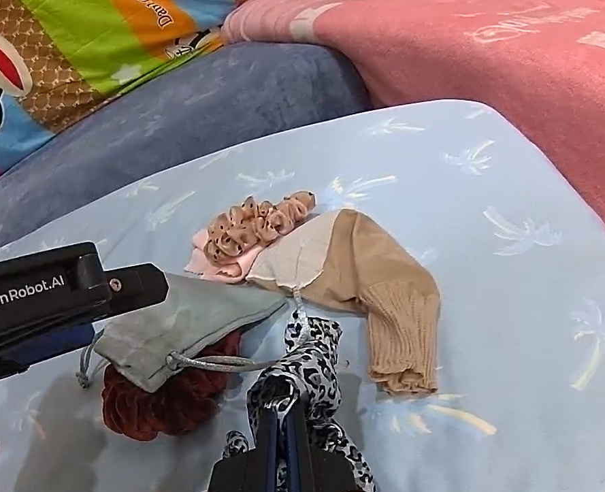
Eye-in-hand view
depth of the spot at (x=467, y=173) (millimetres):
283
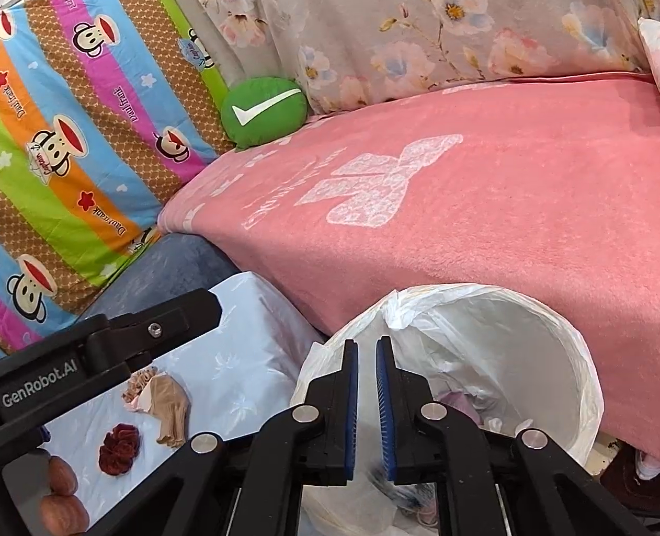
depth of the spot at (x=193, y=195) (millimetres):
1009
